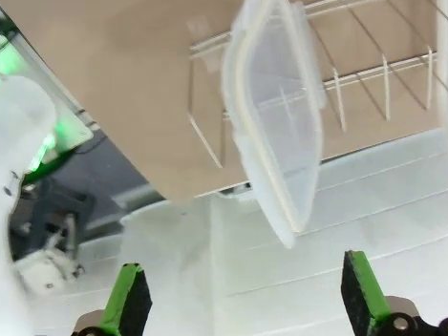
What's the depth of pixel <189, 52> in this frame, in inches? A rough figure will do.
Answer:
13 inches
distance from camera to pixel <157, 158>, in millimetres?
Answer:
433 millimetres
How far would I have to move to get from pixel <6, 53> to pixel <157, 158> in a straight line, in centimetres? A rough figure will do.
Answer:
31 centimetres
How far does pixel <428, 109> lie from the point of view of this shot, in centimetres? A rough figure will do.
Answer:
37 centimetres
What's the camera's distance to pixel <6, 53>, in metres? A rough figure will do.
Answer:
0.46 metres
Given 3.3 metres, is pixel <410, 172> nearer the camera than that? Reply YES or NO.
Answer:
YES
